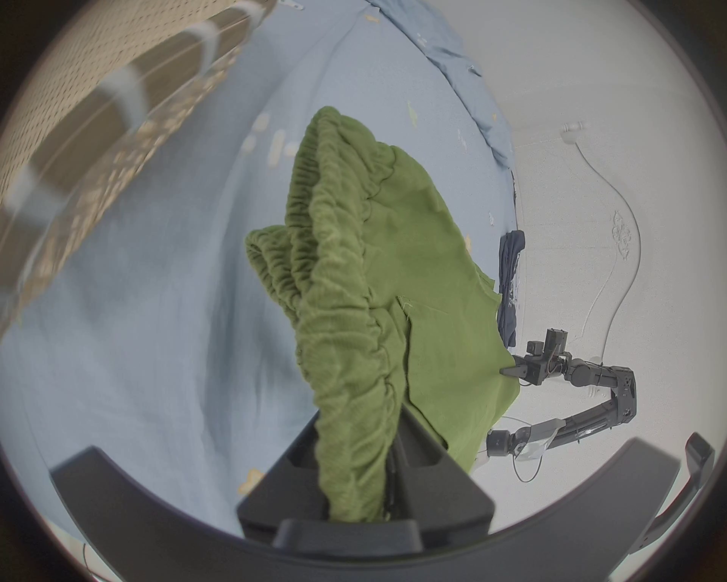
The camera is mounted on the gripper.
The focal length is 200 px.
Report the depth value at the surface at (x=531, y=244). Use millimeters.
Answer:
~780 millimeters
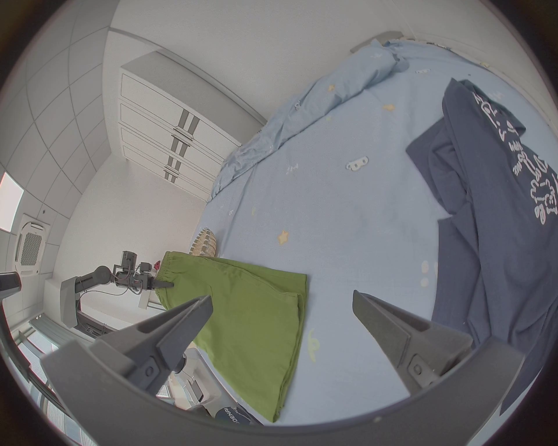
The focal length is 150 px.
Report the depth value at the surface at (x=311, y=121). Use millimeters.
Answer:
~522 millimeters
